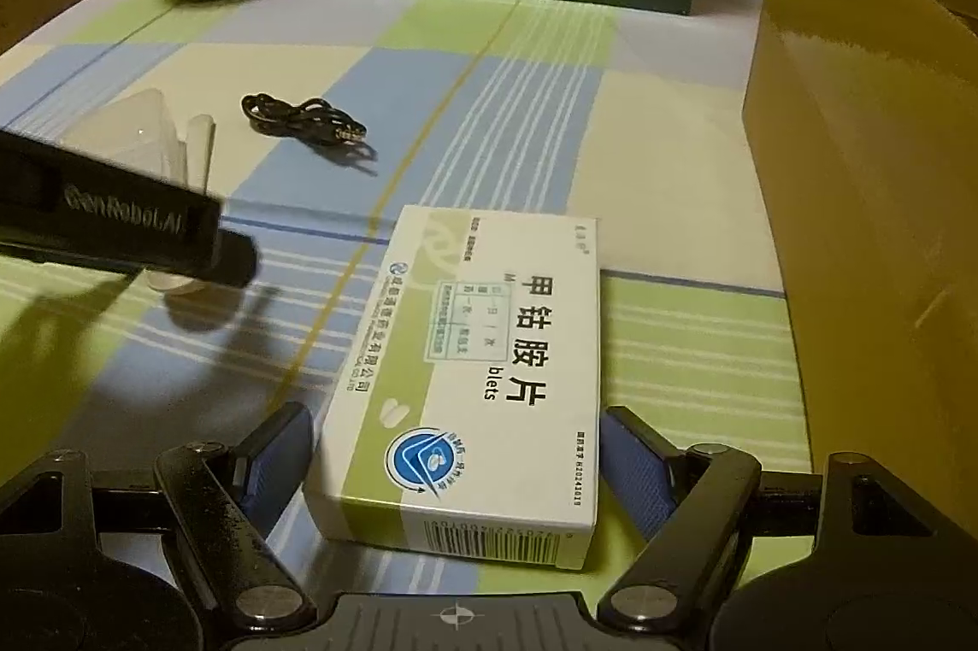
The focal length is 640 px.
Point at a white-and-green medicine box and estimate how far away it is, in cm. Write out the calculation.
Pixel: (475, 375)
Edge pixels: (340, 368), (601, 397)
Apparent size = √((601 - 340)² + (397 - 368)²) = 263 px
Physical size ≈ 6.2 cm
Depth = focal length · physical size / apparent size = 640 · 6.2 / 263 = 15.1 cm
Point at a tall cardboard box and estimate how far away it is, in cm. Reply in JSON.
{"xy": [928, 230], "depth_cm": 11.3}
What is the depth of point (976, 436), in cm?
8.4
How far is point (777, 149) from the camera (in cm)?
24.6
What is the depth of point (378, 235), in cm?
25.2
